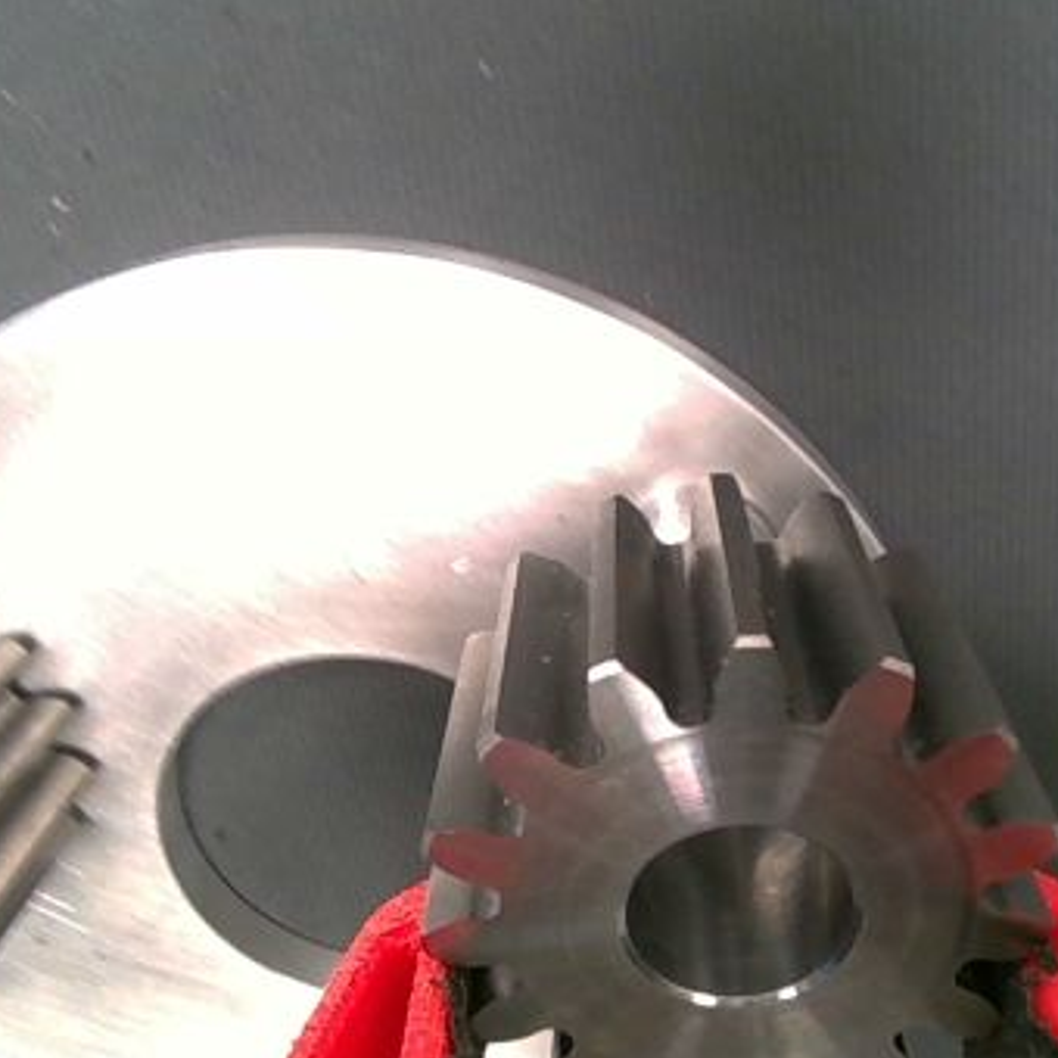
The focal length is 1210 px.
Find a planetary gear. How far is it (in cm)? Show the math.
Position in the image: (739, 804)
Endpoints: (451, 960), (981, 671)
Apparent span = sqrt((981 - 451)**2 + (960 - 671)**2) = 604 px
Real span ~ 4.0 cm
Depth = focal length * real span / apparent span = 1210 * 4.0 / 604 = 8.0 cm
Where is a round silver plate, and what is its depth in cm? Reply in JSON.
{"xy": [225, 465], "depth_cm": 12.0}
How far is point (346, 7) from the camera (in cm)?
10.9
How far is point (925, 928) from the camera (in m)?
0.080
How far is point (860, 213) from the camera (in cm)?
11.6
